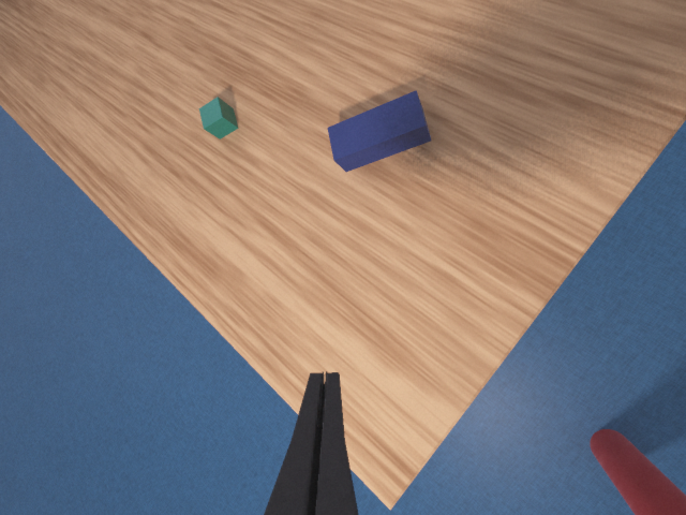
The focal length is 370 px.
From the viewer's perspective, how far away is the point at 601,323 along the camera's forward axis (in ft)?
3.265

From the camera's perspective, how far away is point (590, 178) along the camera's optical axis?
254mm

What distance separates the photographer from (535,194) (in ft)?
0.871

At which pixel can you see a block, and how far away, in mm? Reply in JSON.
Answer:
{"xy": [379, 132], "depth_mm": 290}

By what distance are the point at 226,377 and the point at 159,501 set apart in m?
0.585

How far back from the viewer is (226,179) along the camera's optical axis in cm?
37.9

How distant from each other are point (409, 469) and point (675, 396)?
3.373 ft

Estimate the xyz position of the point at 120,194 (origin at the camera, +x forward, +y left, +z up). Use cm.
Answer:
(43.9, 26.5, 7.5)

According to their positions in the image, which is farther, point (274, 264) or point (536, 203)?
point (274, 264)

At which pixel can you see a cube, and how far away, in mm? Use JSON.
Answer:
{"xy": [218, 118], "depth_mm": 362}

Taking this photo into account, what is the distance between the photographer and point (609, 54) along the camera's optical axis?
26.0 cm

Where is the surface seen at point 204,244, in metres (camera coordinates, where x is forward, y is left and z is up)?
(0.378, 0.143, 0.014)

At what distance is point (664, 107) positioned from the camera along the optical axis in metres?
0.243

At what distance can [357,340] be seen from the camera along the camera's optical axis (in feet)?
0.988

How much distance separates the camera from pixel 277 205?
1.149 ft

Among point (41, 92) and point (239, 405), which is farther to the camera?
point (239, 405)

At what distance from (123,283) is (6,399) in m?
0.996

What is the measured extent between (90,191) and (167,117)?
143 millimetres

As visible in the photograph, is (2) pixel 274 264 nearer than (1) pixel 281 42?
Yes
